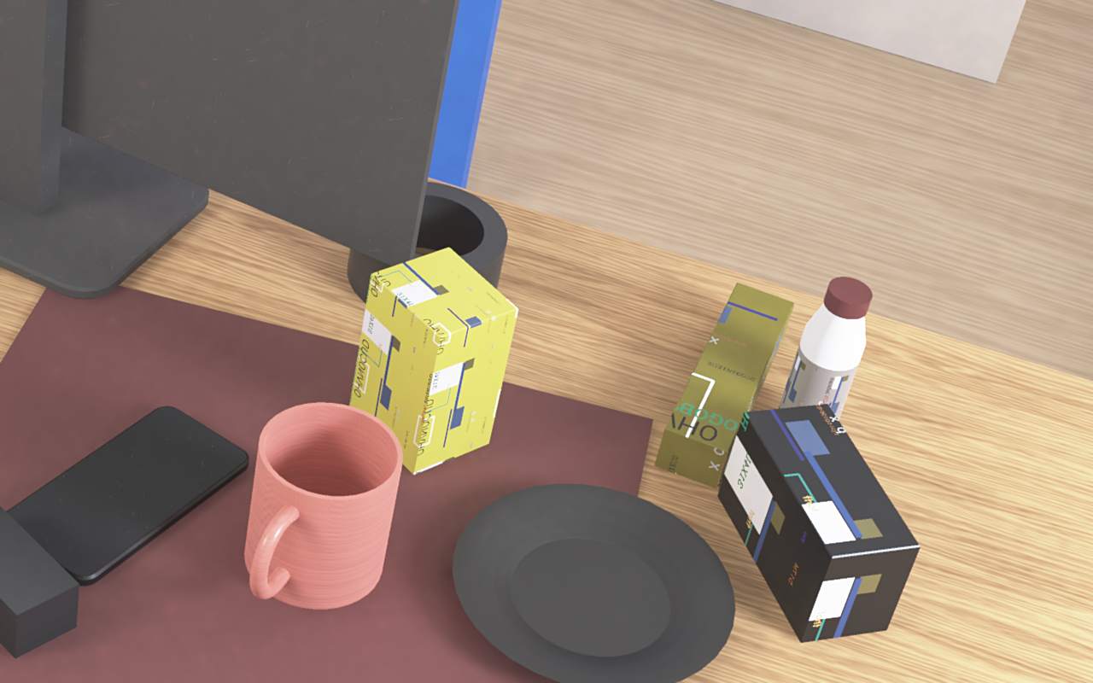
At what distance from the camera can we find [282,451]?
1292mm

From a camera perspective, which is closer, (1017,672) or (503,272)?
(1017,672)

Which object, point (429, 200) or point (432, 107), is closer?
point (432, 107)

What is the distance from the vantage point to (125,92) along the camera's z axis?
145.1 centimetres

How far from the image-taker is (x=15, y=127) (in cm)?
147.3

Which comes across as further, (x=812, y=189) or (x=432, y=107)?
(x=812, y=189)

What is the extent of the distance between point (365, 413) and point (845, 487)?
306 millimetres

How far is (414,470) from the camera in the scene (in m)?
1.383

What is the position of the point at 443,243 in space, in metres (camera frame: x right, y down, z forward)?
(-0.076, -0.072, 1.579)

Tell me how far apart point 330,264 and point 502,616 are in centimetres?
36.7

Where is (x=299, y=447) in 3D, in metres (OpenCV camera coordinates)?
(-0.151, 0.065, 1.300)

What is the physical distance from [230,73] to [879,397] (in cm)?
51.8

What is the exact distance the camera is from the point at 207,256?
1529 millimetres

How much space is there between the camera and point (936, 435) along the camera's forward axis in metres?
1.521

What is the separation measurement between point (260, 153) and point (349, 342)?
0.486ft

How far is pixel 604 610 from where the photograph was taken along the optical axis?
4.317 feet

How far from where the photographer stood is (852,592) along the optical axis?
131.5 cm
